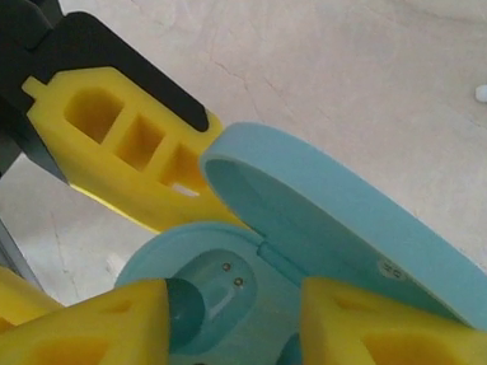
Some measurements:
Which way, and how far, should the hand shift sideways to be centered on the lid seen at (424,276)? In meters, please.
0.03m to the right

